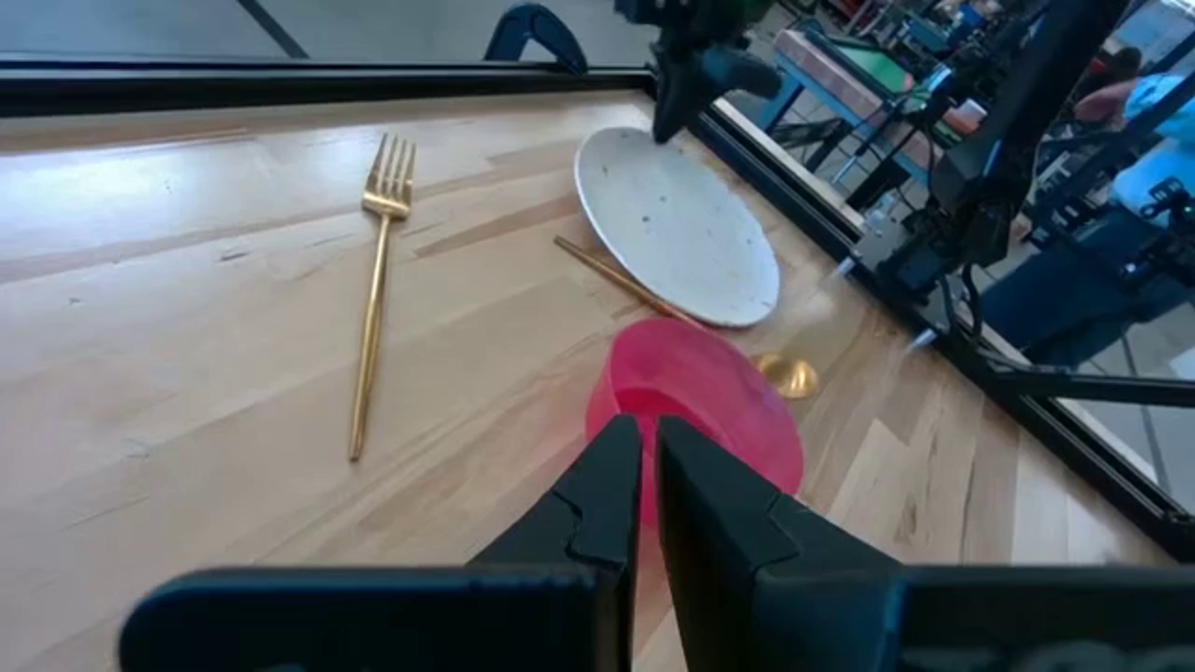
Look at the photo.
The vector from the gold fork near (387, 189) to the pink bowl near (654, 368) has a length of 198 mm.
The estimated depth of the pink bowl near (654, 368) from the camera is 364 mm.
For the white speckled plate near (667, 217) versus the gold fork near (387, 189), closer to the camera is the gold fork.
